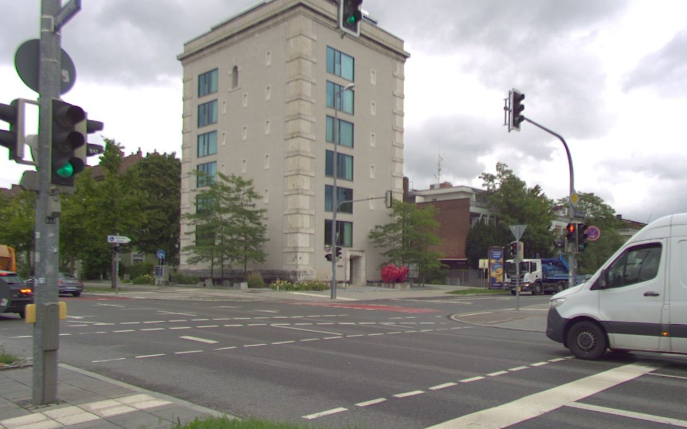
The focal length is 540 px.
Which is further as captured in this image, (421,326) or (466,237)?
(466,237)

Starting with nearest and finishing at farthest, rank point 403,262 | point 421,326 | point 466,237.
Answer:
1. point 421,326
2. point 403,262
3. point 466,237

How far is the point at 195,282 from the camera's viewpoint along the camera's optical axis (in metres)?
47.9

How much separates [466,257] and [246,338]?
4888cm

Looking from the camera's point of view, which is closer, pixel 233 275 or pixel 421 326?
pixel 421 326

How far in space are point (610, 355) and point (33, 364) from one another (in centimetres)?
940

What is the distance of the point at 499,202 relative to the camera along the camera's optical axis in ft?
198

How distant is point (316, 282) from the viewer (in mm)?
43124

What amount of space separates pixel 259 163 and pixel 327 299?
15.6m

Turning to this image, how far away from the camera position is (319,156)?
146ft

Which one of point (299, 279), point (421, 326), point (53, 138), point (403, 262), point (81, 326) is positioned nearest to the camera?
point (53, 138)

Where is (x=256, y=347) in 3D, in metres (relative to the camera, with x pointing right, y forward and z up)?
(-1.83, 11.45, -2.73)

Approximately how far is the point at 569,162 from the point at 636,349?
8479mm

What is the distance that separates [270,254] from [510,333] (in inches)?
1203

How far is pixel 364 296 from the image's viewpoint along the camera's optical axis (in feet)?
132

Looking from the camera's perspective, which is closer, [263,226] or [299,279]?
[299,279]

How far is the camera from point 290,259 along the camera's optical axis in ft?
141

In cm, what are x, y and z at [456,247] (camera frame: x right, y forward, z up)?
(1331, 6240, -379)

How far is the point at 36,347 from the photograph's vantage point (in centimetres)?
1102

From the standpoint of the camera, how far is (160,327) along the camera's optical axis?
15832 millimetres

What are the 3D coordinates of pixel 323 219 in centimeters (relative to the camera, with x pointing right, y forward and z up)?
(-158, 4441, -40)

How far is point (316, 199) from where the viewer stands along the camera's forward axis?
44.0 metres

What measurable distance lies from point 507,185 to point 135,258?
47.4m
